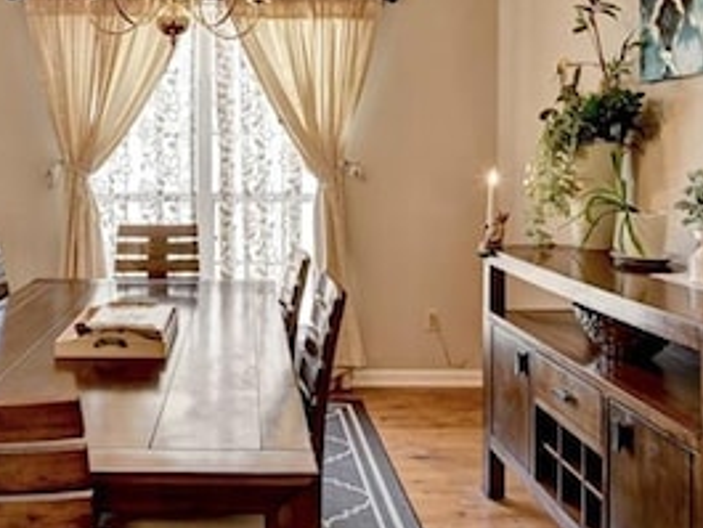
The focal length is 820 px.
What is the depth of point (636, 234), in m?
2.822
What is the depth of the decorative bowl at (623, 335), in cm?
252.1
